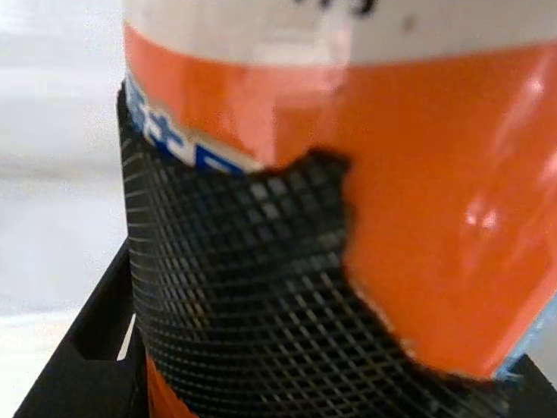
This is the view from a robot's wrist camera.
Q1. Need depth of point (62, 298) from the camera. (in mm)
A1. 491 mm.

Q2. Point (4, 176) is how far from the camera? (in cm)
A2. 40.0 cm.

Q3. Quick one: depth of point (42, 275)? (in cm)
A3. 46.5 cm.

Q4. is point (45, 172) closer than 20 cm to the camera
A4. No.

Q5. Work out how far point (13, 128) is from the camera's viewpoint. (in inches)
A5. 15.3 in.

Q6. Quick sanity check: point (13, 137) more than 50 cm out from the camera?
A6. No.

